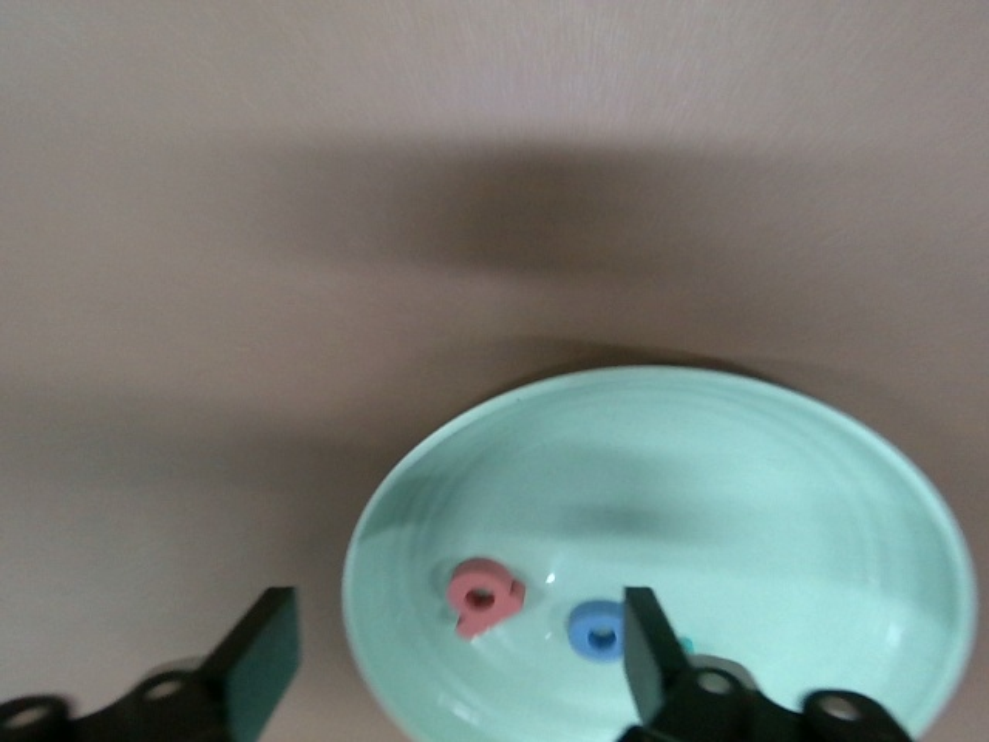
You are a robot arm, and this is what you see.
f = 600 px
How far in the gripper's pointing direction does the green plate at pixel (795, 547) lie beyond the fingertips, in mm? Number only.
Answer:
36
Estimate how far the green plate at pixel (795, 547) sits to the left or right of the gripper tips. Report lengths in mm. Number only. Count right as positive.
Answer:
110
